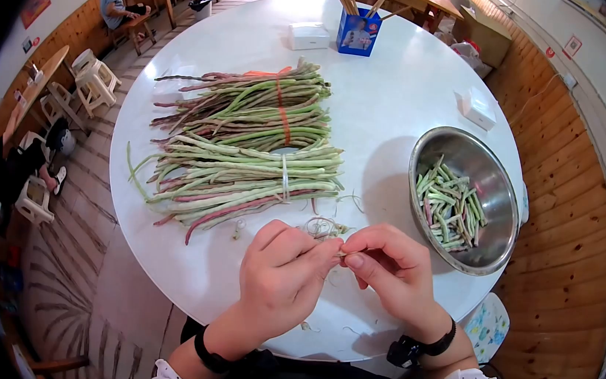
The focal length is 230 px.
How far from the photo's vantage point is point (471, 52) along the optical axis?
1.207 metres

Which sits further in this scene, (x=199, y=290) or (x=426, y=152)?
(x=426, y=152)

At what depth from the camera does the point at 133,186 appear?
365mm

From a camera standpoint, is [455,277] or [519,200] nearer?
[455,277]

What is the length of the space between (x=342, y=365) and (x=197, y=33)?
33.41 inches

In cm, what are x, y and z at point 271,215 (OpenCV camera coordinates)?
(-5.1, 4.1, 36.0)

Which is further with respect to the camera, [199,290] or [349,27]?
[349,27]

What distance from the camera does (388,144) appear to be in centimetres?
42.7

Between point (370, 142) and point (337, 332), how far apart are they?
347 millimetres

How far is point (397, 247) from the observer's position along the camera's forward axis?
19.1 cm

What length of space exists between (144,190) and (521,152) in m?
1.809

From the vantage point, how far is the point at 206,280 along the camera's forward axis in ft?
1.028

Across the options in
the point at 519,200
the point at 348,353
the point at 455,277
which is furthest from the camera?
the point at 519,200

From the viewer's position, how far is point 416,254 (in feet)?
0.612

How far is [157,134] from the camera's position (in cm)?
40.7

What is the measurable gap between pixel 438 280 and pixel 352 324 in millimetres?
172

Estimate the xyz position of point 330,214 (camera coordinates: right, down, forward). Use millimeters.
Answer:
(44, 40, 365)

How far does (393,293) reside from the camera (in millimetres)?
185

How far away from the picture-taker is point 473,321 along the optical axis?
0.548m

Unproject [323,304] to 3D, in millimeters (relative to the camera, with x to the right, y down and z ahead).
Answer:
(29, 173, 309)

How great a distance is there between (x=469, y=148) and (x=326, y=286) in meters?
0.376

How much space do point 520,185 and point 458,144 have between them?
0.332 meters

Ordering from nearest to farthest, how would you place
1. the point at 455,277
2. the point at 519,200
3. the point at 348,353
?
1. the point at 348,353
2. the point at 455,277
3. the point at 519,200
